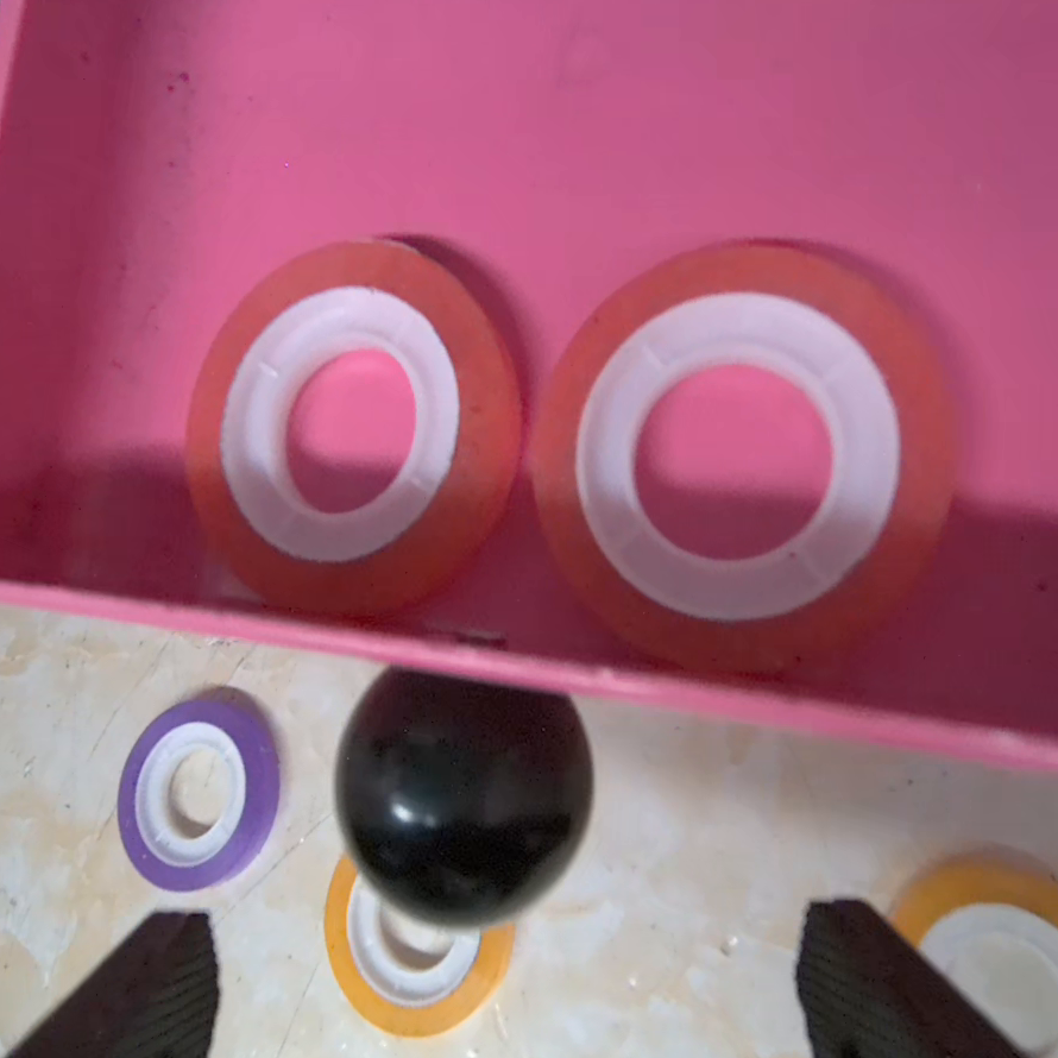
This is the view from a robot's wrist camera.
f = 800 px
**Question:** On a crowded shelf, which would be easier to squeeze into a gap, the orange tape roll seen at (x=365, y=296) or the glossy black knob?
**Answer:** the glossy black knob

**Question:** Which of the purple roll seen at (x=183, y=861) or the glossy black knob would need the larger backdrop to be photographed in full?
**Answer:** the purple roll

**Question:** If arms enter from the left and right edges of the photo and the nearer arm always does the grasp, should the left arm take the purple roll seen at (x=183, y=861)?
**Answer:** yes

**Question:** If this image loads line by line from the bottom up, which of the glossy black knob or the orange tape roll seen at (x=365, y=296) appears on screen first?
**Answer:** the glossy black knob

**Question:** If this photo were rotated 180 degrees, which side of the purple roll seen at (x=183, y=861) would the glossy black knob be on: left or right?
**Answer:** left

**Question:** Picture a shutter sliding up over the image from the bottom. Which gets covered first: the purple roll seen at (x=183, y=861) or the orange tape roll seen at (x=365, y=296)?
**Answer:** the purple roll

